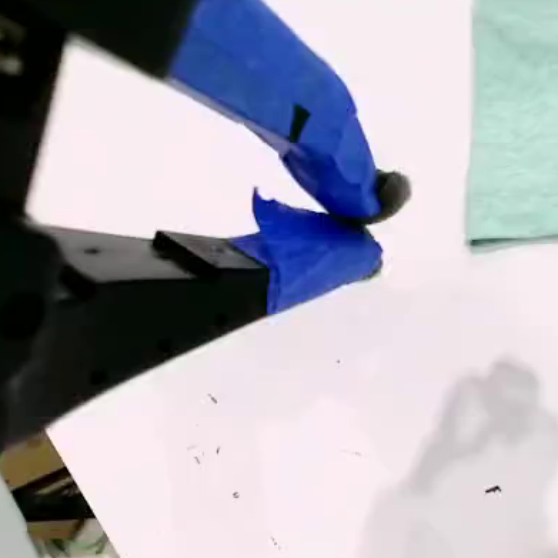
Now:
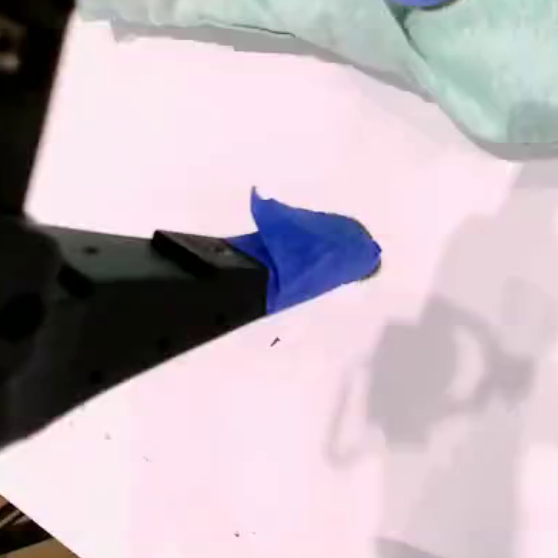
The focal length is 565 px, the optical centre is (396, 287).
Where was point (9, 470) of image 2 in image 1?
[82, 443]
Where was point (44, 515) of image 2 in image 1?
[109, 511]
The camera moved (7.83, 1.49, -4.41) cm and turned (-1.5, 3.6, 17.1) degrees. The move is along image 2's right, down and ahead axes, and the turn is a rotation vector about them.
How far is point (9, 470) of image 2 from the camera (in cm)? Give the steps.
In image 1: (82, 443)
Lens distortion: too large to triangulate
Depth ≈ 34.0 cm
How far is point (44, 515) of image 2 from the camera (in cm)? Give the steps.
In image 1: (109, 511)
Lens distortion: small
With the camera's turn undone = (109, 511) rotated by (1.5, -3.6, -17.1) degrees = (146, 582)
Disparity in x = 146 − 44 = 102 px
Pixels from centre = 146 − 396 = -250 px
Depth = (focal length × move right − pixels from centre × move ahead) ÷ disparity = (565 × 7.83 − (-250) × (-4.41)) ÷ 102 = (4423.95 − 1102.5) ÷ 102 = 3321.45 ÷ 102 = 32.6 cm
